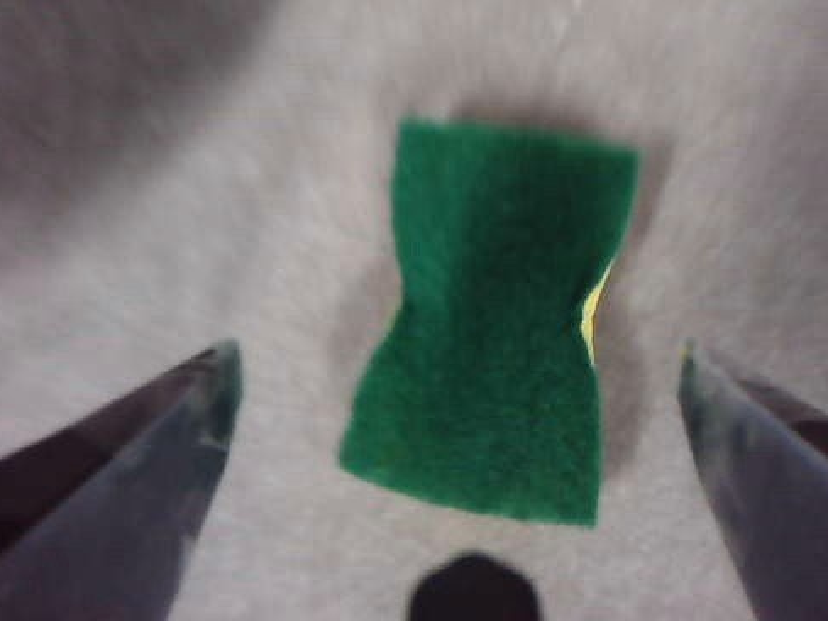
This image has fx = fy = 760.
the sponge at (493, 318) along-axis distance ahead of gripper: 0.060 m.
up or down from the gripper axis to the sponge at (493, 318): Down.
